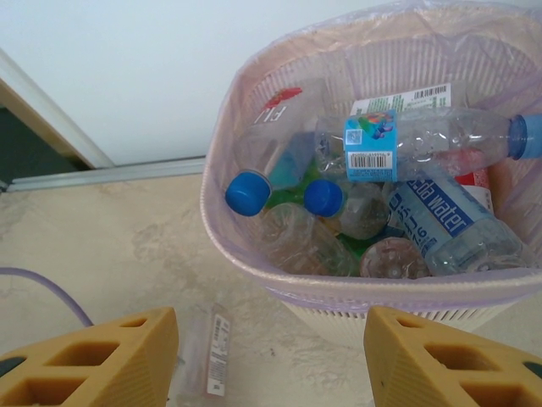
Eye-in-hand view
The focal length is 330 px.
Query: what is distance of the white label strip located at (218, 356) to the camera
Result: 0.429 m.
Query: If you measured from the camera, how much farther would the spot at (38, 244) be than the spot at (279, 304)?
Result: 0.209 m.
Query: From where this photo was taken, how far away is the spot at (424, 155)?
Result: 0.245 m.
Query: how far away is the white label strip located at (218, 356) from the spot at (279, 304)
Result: 0.111 m.
